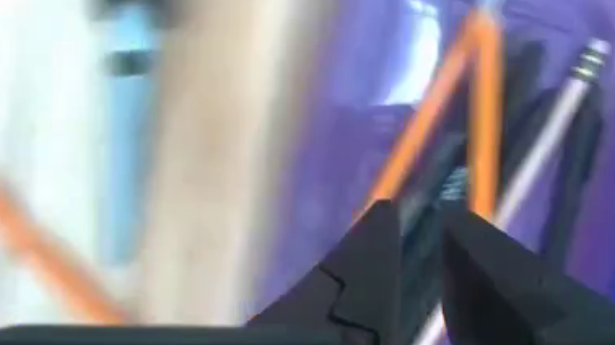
- From this vantage point, how far off is the surface at (116,204)?
- 21.5 centimetres
- depth from camera for the surface at (414,295)
- 21.9 centimetres
- I want to know how far the surface at (111,62) is from the camera.
- 20.6 centimetres
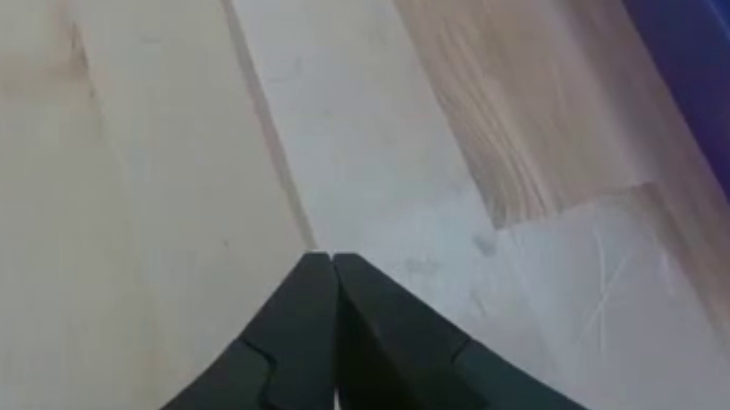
- From this vantage point, how far off is the surface at (43,94)?
- 17.6 centimetres
- depth from camera for the surface at (358,235)
- 17.3 centimetres
- I want to know how far the surface at (646,379) is from the camera.
- 17.1 centimetres
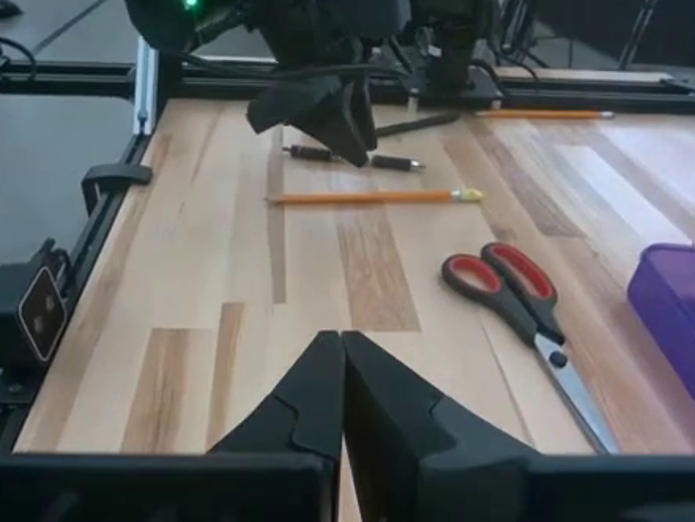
- From this vantage point, how far off is the surface at (616,81)?
- 77.8 centimetres
- depth from camera for the surface at (319,160)
- 53.1 centimetres
- I want to know how far the surface at (237,404) is from the camera.
- 28.2 centimetres
